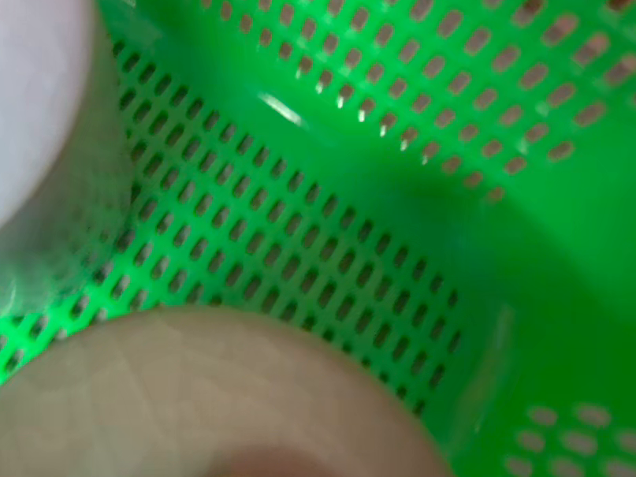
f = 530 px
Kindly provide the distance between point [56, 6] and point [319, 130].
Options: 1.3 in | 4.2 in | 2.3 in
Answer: 4.2 in
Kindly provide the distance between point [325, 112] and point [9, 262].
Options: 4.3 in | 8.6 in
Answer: 4.3 in
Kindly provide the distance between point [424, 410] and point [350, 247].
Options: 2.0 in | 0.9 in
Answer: 2.0 in
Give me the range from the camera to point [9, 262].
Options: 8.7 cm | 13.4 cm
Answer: 8.7 cm
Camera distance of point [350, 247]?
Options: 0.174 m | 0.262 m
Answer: 0.174 m
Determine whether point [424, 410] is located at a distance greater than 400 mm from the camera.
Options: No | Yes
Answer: No
